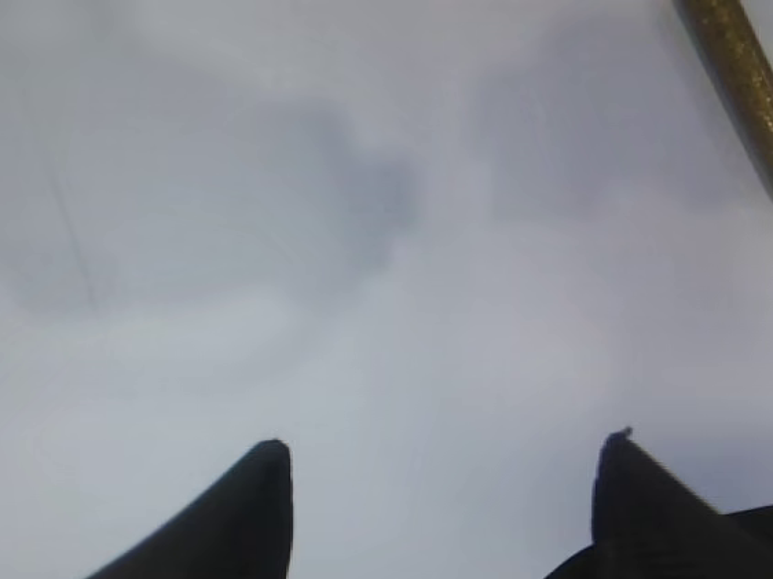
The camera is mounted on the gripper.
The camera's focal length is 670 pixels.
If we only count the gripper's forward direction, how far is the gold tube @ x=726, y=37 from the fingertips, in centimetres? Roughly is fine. Estimated 12 cm.
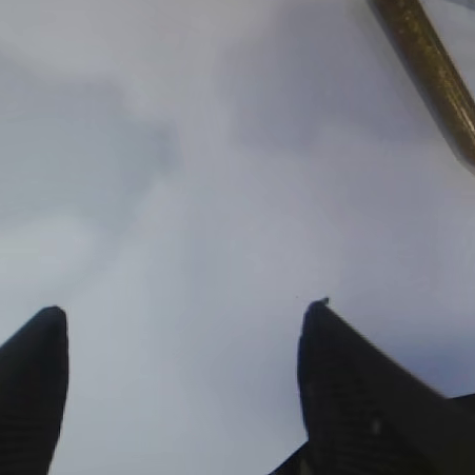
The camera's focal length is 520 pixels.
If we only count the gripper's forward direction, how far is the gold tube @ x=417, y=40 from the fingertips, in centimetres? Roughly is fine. Estimated 13 cm.
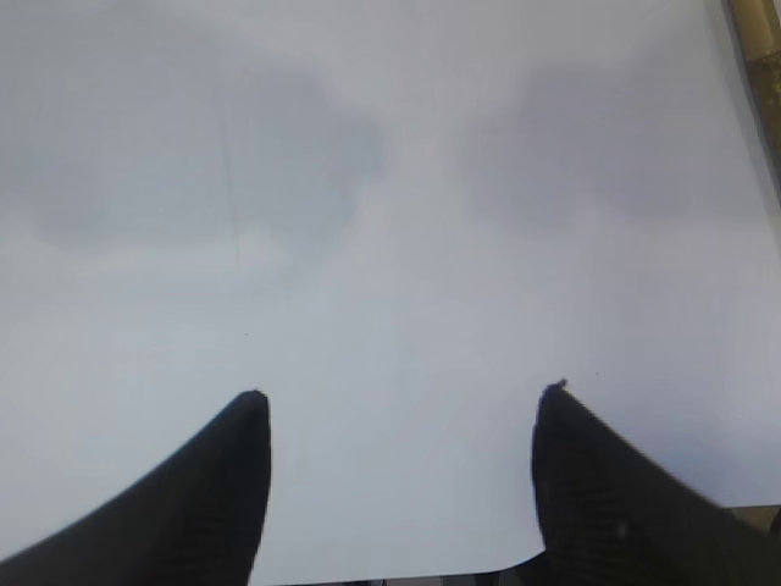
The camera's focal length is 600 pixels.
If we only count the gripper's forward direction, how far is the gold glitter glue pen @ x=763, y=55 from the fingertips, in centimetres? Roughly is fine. Estimated 13 cm.
